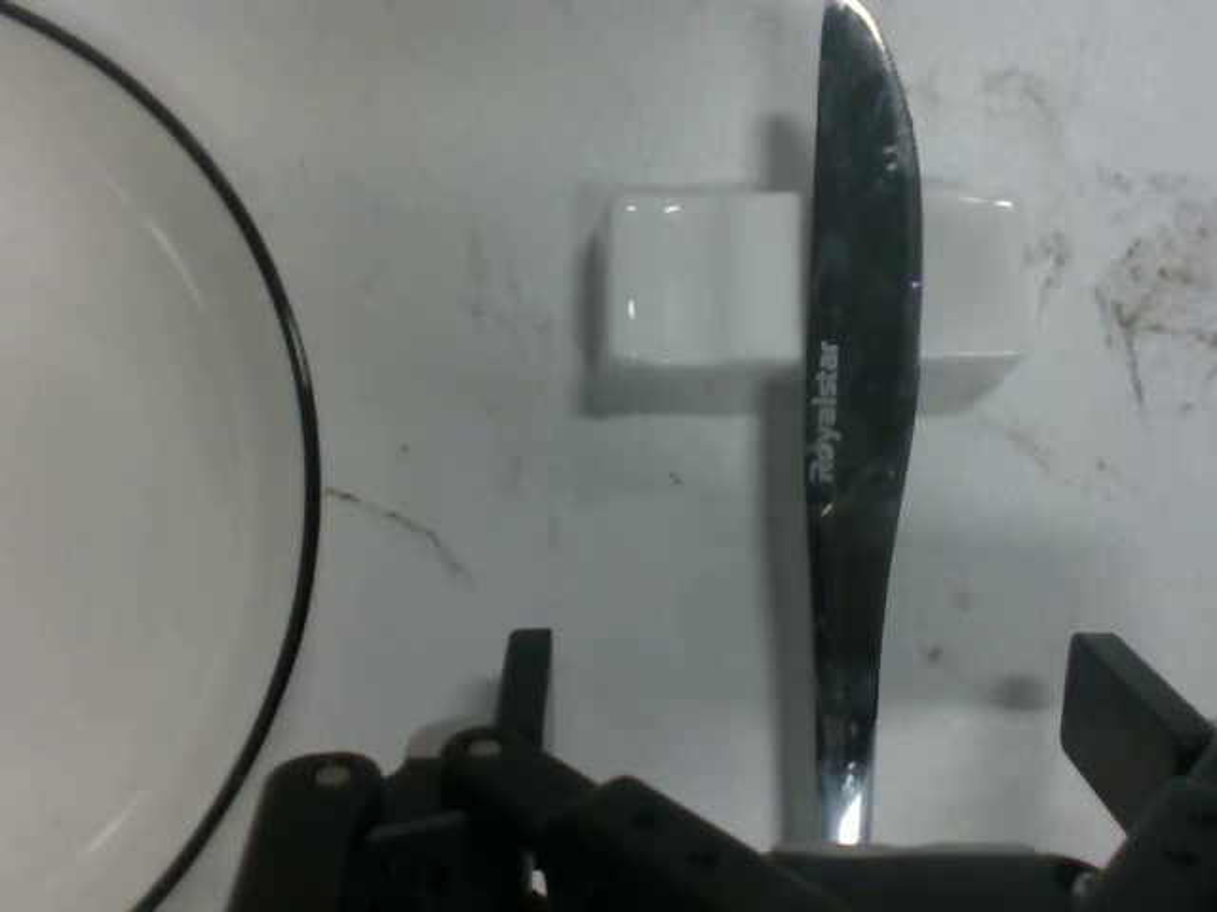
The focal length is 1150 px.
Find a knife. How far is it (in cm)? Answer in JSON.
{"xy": [864, 276], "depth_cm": 19.7}
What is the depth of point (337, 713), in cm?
21.2
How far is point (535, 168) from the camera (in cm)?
22.2
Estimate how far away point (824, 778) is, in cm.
20.2
